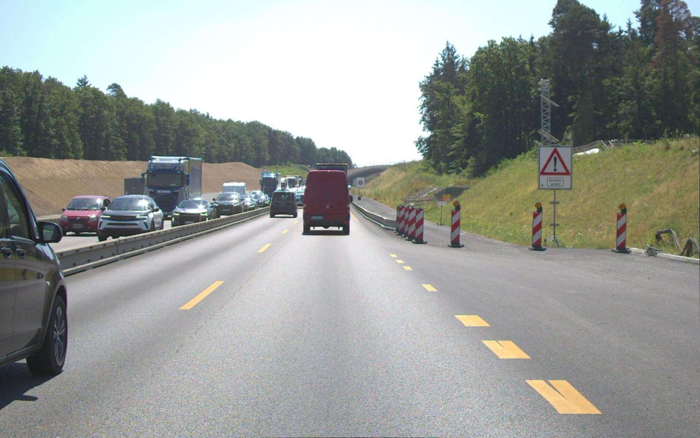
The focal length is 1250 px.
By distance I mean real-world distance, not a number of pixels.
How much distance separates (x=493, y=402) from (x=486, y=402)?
0.25m

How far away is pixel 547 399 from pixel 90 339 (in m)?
5.66

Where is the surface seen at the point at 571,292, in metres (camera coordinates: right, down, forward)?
(3.78, 1.30, 21.07)

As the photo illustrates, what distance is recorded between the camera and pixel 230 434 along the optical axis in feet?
26.3

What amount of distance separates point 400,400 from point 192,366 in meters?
2.56

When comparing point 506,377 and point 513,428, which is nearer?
point 513,428

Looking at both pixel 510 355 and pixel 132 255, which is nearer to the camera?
pixel 510 355

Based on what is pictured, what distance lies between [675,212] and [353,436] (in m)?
35.8

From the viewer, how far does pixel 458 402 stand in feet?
31.1

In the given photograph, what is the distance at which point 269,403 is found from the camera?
9.34 metres

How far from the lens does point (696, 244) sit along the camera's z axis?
36.5 m

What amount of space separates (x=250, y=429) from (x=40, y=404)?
1.95m

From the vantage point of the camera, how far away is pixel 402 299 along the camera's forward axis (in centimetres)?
1916

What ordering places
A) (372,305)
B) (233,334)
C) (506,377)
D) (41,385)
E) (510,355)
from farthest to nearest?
1. (372,305)
2. (233,334)
3. (510,355)
4. (506,377)
5. (41,385)

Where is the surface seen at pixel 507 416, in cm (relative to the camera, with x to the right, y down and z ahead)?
(114, 143, 893)

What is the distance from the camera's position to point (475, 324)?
604 inches

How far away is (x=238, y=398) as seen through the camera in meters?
9.64

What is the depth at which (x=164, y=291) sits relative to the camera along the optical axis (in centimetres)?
1998

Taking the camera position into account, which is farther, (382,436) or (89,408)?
(89,408)

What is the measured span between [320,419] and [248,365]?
10.0 feet

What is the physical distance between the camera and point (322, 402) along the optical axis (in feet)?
30.9

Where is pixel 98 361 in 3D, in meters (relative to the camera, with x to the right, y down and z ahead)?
(-2.33, 1.37, 11.71)

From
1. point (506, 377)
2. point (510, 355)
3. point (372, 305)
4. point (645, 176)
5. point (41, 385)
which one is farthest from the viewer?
point (645, 176)
